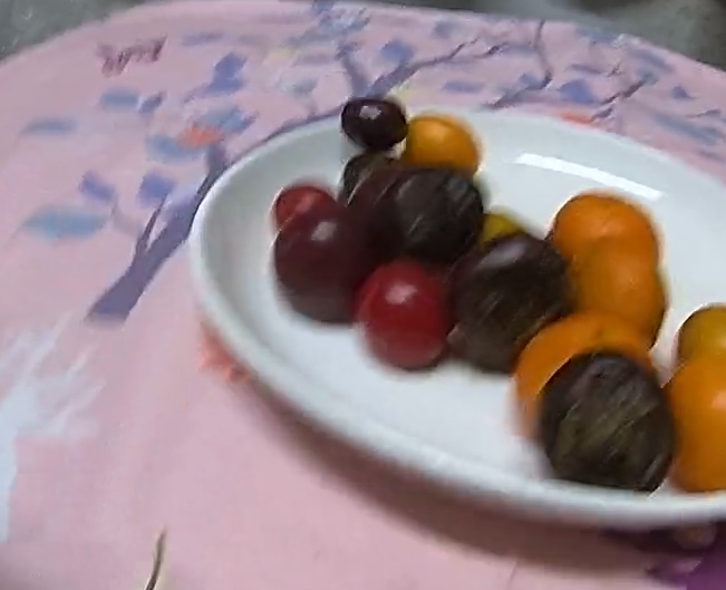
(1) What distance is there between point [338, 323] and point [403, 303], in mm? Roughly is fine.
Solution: 34
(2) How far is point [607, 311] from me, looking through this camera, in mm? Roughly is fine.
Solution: 204
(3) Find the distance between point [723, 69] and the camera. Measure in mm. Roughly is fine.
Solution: 922
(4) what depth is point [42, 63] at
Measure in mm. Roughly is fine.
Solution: 534
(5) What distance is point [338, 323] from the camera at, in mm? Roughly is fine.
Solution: 238
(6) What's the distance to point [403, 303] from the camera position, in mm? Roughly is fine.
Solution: 212
